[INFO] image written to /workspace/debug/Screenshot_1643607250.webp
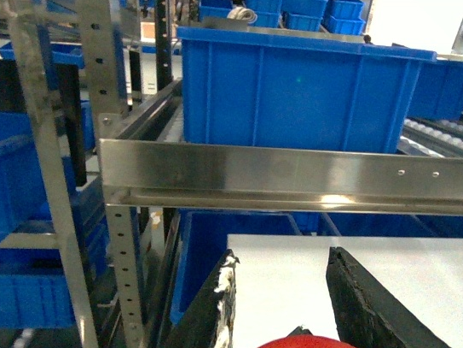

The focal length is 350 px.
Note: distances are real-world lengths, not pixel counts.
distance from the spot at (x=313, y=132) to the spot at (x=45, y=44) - 402 millimetres
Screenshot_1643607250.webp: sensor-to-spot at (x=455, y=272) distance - 538 millimetres
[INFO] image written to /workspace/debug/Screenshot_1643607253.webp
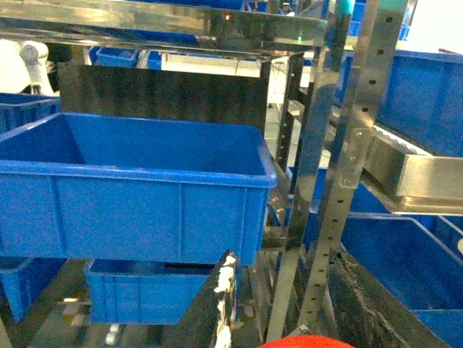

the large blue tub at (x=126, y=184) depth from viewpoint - 508 millimetres
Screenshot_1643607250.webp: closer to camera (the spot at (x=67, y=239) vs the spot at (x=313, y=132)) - The spot at (x=313, y=132)
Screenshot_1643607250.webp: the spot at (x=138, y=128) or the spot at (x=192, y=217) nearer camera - The spot at (x=138, y=128)
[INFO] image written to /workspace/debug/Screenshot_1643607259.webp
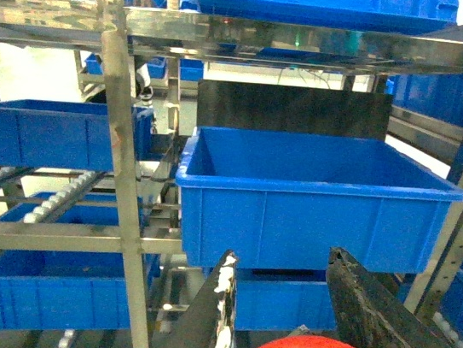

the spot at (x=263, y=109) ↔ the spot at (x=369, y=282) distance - 756 millimetres
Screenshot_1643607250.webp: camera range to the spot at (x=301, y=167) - 481 millimetres
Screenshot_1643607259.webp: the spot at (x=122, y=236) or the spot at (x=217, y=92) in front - The spot at (x=122, y=236)
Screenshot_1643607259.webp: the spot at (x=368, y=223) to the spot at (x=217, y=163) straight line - 402 millimetres
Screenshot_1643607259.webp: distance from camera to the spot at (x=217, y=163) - 830 millimetres
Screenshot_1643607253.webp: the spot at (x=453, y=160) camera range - 497 millimetres
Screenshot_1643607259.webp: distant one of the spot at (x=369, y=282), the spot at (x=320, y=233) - The spot at (x=320, y=233)
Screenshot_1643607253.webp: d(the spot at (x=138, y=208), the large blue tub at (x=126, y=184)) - 41 millimetres
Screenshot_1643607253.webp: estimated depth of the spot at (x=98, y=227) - 536 millimetres
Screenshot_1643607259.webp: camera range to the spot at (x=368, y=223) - 531 millimetres
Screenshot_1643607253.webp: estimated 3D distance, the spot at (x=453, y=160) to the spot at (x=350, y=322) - 516 millimetres
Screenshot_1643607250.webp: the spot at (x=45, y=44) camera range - 519 millimetres
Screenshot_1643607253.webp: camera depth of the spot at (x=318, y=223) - 732 millimetres
